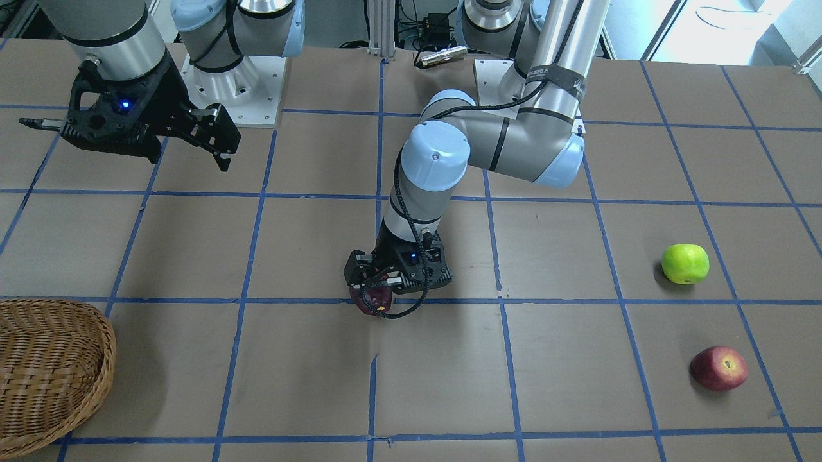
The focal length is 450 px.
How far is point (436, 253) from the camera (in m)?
0.625
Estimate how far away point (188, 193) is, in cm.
95.1
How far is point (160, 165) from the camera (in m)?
0.985
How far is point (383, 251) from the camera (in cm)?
64.0
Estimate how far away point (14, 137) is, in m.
1.000
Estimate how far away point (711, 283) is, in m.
0.904
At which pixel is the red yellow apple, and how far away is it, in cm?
(720, 368), 75.7 cm
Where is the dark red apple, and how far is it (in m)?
(380, 298), 0.785 m
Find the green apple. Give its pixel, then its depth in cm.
(684, 264), 84.6 cm
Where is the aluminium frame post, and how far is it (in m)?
(382, 13), 1.090 m
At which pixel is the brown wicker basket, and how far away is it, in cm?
(58, 356), 75.7 cm
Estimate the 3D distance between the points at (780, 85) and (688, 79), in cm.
25.6
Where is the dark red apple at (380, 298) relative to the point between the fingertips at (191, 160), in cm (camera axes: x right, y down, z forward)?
23.4, 20.9, 19.6
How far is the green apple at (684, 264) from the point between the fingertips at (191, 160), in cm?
85.9
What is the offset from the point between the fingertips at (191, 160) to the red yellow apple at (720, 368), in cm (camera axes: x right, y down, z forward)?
81.1, 32.4, 16.9
